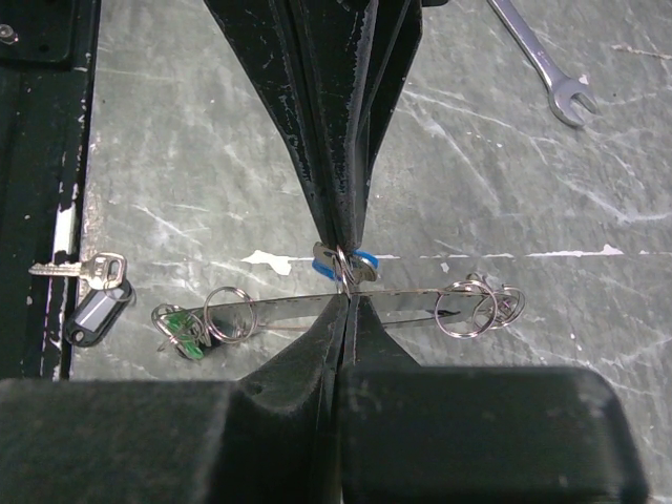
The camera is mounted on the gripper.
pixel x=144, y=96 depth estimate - 34.2 centimeters
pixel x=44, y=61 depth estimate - 32.7 centimeters
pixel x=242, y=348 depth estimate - 30.8 centimeters
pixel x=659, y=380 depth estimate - 36.3 centimeters
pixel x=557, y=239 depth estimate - 37.9 centimeters
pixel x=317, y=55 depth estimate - 10.1 centimeters
